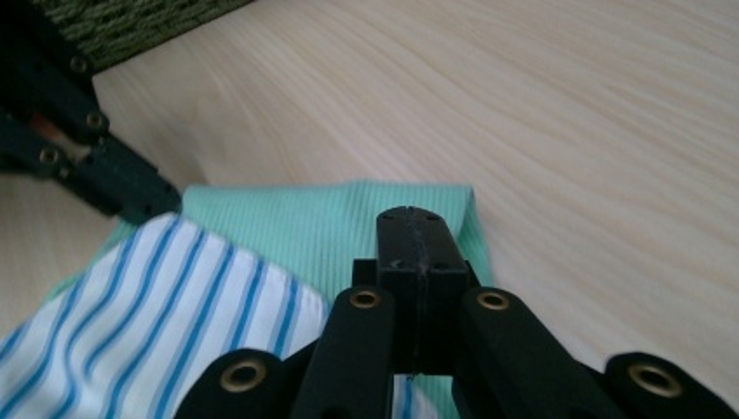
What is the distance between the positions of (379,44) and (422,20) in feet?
0.125

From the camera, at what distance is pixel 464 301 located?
0.221 feet

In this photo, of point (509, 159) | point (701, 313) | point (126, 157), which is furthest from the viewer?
point (509, 159)

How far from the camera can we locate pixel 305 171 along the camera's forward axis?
19.3 cm

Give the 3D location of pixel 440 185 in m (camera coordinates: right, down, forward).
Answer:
(0.032, -0.011, 0.173)

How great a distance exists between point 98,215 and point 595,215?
23.9 cm

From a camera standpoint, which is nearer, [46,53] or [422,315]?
[422,315]

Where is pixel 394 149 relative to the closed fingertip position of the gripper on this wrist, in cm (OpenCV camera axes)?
(0.4, -3.7, 8.3)

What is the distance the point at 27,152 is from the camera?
0.130 meters

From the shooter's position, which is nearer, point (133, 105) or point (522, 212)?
point (522, 212)

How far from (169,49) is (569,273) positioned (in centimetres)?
28.6

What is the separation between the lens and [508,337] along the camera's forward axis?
0.057 m

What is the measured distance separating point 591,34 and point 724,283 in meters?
0.161

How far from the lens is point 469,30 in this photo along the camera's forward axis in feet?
0.799

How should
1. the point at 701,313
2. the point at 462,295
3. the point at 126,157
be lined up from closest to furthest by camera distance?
the point at 462,295
the point at 701,313
the point at 126,157

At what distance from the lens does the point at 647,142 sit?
0.596 feet

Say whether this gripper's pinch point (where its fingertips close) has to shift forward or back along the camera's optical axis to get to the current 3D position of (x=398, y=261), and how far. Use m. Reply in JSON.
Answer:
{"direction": "back", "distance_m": 0.038}

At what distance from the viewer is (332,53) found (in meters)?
0.245

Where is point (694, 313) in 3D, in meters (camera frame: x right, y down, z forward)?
(0.120, 0.038, 0.138)

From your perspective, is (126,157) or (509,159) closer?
(126,157)

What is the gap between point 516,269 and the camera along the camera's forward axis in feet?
0.507

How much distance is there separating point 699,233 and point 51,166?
0.252 meters

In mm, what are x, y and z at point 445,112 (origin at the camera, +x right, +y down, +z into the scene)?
(41, -52, 206)

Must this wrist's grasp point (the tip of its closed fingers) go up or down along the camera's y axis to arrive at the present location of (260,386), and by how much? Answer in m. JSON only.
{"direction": "down", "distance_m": 0.018}

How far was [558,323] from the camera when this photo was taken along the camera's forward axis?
5.57 inches

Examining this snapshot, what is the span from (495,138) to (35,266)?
0.233 m

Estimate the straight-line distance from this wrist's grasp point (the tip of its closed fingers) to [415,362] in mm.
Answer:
45
